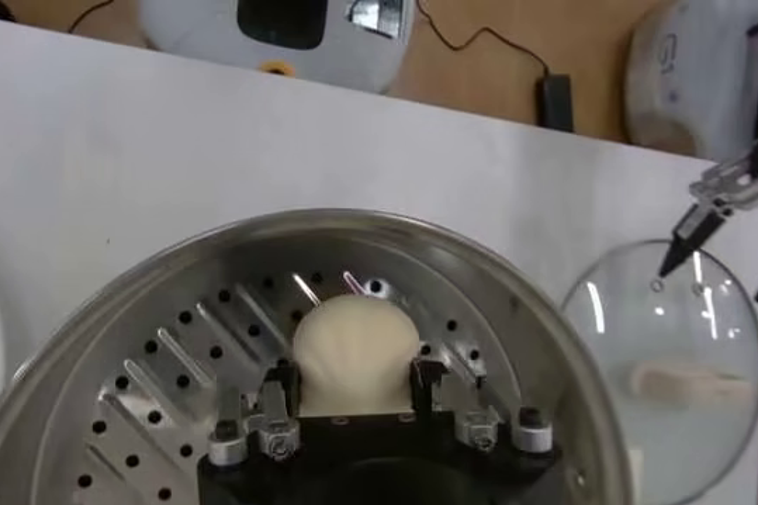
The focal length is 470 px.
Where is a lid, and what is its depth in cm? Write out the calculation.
Position in the image: (671, 335)
Edges: (633, 245), (723, 475)
Apparent size = √((723 - 633)² + (475 - 245)²) = 247 px
Actual size ≈ 27.1 cm
Distance = focal length · actual size / apparent size = 470 · 27.1 / 247 = 51.6 cm
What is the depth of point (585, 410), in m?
0.23
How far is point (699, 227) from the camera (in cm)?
33.5
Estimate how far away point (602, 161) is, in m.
0.48
